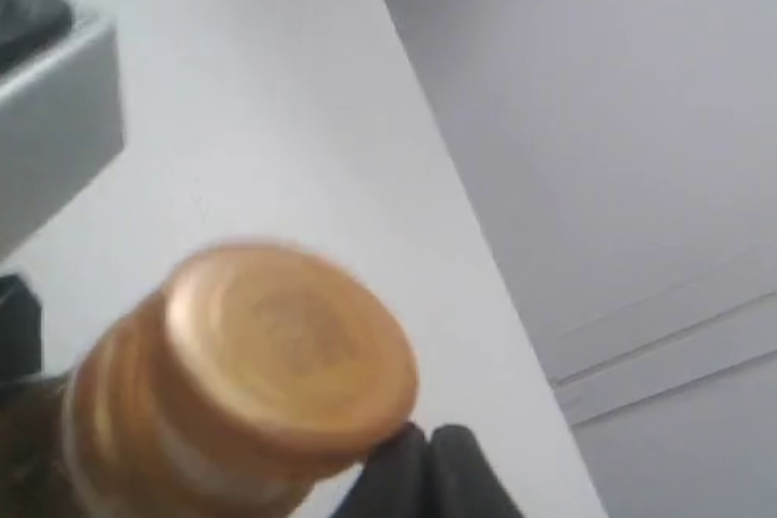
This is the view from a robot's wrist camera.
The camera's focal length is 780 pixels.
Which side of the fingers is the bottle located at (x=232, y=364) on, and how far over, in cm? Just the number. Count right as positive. -2.5
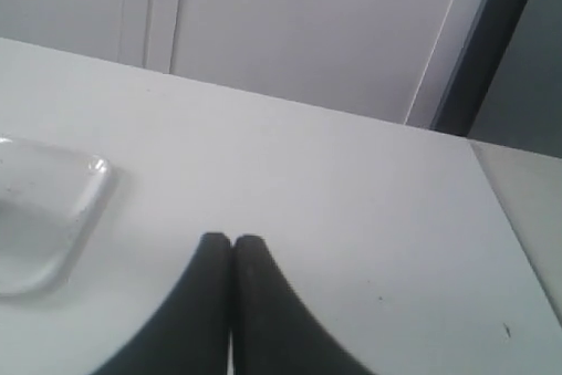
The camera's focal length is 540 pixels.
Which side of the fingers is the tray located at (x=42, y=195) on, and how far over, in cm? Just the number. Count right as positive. -17.0
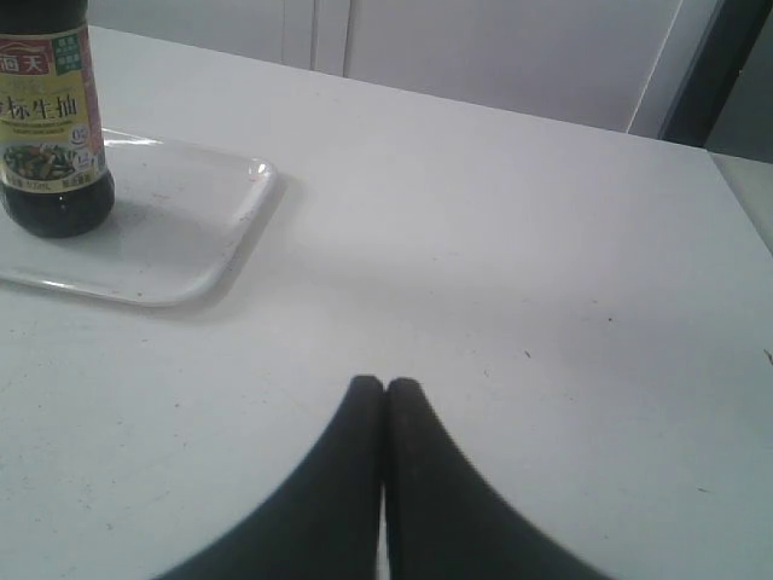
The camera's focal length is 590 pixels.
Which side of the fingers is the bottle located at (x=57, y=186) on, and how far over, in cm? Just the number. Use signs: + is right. -20.1
